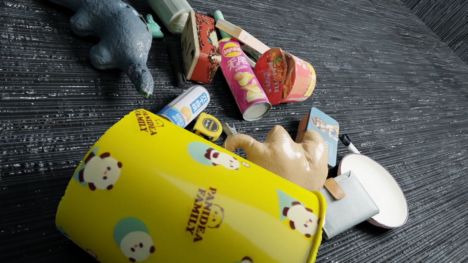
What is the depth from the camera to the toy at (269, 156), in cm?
63.3
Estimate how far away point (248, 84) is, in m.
0.762
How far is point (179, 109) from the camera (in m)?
0.629
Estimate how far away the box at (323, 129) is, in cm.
78.5
